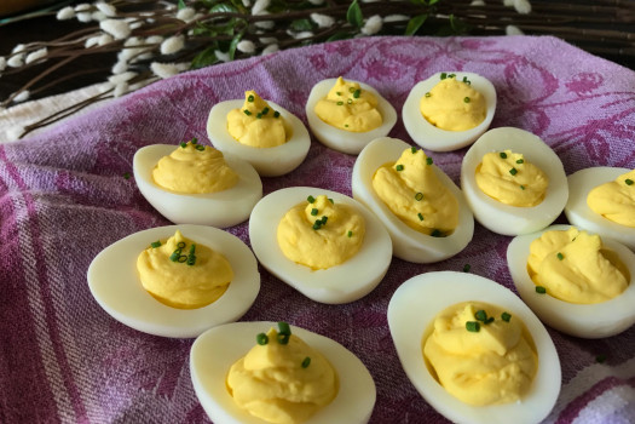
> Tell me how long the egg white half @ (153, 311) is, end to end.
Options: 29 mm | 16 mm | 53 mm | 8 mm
53 mm
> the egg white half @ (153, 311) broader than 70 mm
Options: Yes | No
No
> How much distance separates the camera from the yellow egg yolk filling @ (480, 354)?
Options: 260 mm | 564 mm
260 mm
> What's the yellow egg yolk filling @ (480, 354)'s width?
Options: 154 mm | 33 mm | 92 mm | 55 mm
33 mm
